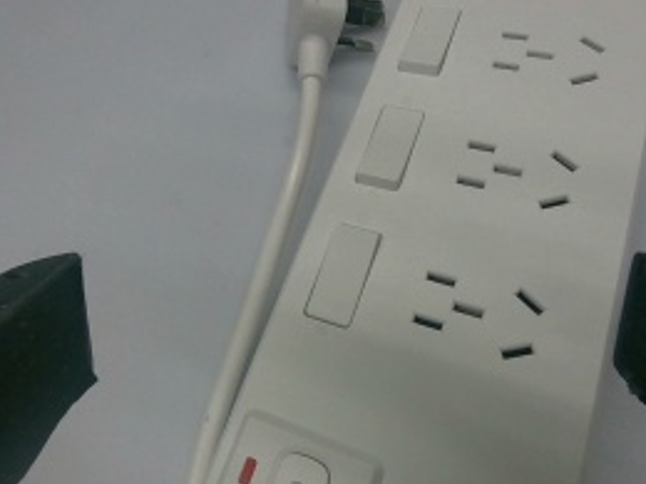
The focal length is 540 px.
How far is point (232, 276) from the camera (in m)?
0.190
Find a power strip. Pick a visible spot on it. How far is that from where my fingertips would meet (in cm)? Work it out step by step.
Where the fingertips would meet: pixel (342, 266), depth: about 11.2 cm
Power strip: pixel (408, 425), depth: about 13.4 cm
Ahead = object depth - fingertip depth = 13.4 - 11.2 = 2.2 cm
Right of the fingertips: about 1.8 cm
Down from the fingertips: about 4.1 cm
Straight-line distance = sqrt(ahead^2 + right^2 + down^2) = sqrt(2.2^2 + 1.8^2 + 4.1^2) = 5.0 cm
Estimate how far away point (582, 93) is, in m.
0.161
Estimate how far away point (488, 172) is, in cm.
15.7
